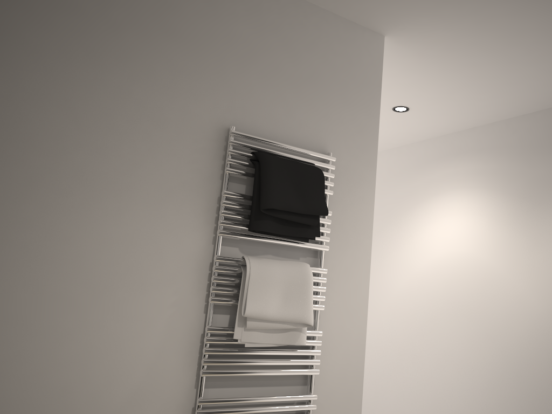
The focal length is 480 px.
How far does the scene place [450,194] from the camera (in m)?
3.35

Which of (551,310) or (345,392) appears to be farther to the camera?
(551,310)

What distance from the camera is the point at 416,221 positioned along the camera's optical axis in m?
3.58

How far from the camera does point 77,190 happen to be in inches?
57.6

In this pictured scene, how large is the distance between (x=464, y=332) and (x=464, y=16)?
1993mm

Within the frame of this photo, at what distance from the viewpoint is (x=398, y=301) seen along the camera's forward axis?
3.59 metres

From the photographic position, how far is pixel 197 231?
1.65 m

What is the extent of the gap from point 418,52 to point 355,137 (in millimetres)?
638

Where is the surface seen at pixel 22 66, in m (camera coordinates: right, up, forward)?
(-0.75, 0.37, 1.42)

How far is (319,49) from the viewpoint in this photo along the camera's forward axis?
2.01 metres

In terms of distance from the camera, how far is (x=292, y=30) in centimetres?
195

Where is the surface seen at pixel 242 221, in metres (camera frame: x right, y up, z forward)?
(-0.12, -0.11, 1.74)

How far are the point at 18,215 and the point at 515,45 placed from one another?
2141mm

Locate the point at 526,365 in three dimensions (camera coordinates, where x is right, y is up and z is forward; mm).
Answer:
(1410, -977, 2685)

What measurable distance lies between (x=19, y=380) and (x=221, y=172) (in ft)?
2.89

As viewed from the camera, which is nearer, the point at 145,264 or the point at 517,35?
the point at 145,264

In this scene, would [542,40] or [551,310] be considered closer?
[542,40]

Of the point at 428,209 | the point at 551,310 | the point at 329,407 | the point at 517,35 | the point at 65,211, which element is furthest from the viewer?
the point at 428,209

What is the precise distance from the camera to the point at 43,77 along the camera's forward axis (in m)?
1.45

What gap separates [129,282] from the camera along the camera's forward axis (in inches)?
59.6

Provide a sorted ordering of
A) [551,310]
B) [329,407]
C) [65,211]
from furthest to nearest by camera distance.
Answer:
[551,310] > [329,407] > [65,211]

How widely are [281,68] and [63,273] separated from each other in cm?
109

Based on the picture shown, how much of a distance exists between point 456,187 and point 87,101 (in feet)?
8.54
